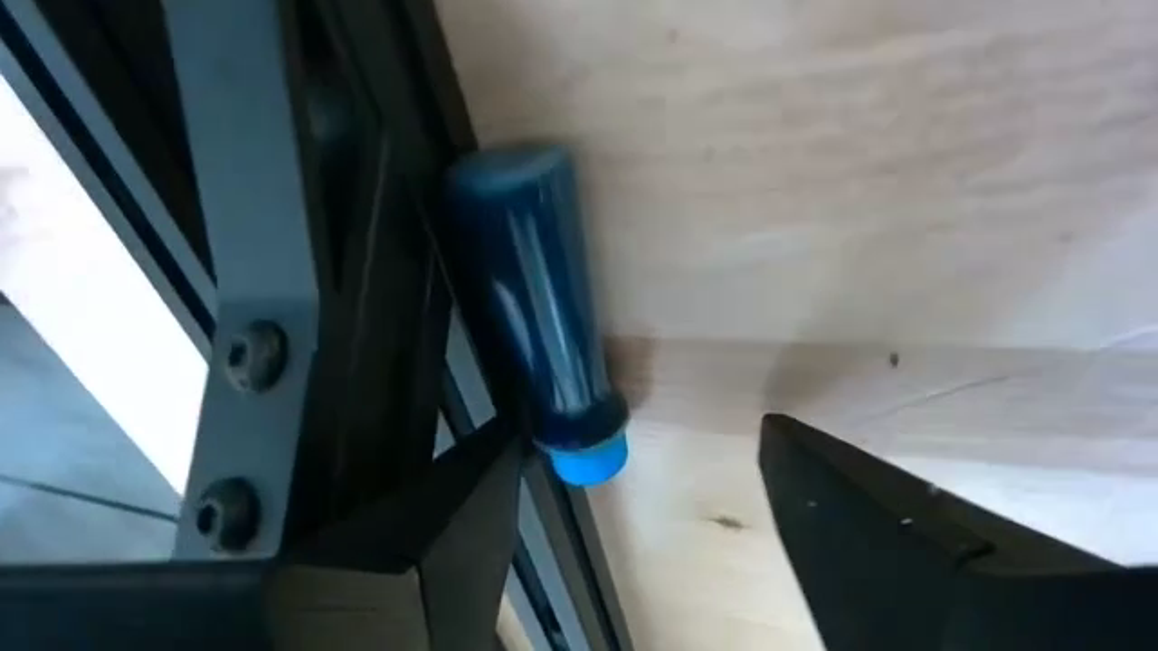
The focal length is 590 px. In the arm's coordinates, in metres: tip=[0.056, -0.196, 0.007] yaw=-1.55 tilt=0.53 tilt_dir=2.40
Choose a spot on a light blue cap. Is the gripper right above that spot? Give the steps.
Light blue cap: pixel (590, 460)
Spot straight below the gripper: (671, 351)
Offset right in the picture: about -0.009 m
Offset up in the picture: about -0.012 m
Picture right, in the arm's axes = (cos(yaw), sin(yaw)) = (cos(-1.55), sin(-1.55)) = (0.021, -1.000)
Picture up, in the arm's axes = (-sin(yaw), cos(yaw)) = (1.000, 0.021)
Move = offset right * picture right + offset up * picture up = -0.009 * (0.021, -1.000) + (-0.012) * (1.000, 0.021) = (-0.012, 0.009) m
Target = tip + move = (0.056, -0.196) + (-0.012, 0.009) = (0.044, -0.187) m
Length of the move = sqrt((-0.012)^2 + 0.009^2) = 0.015 m
Lined up (within 0.02 m)? 0.015 < 0.02, so yes
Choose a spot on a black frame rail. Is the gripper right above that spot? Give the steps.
Black frame rail: pixel (252, 217)
Spot straight below the gripper: (671, 351)
Offset right in the picture: about -0.045 m
Offset up in the picture: about 0.050 m
Picture right, in the arm's axes = (cos(yaw), sin(yaw)) = (cos(-1.55), sin(-1.55)) = (0.021, -1.000)
Picture up, in the arm's axes = (-sin(yaw), cos(yaw)) = (1.000, 0.021)
Move = offset right * picture right + offset up * picture up = -0.045 * (0.021, -1.000) + 0.050 * (1.000, 0.021) = (0.049, 0.046) m
Target = tip + move = (0.056, -0.196) + (0.049, 0.046) = (0.105, -0.150) m
Length of the move = sqrt(0.049^2 + 0.046^2) = 0.067 m
Lined up (within 0.02 m)? 0.067 >= 0.02, so no
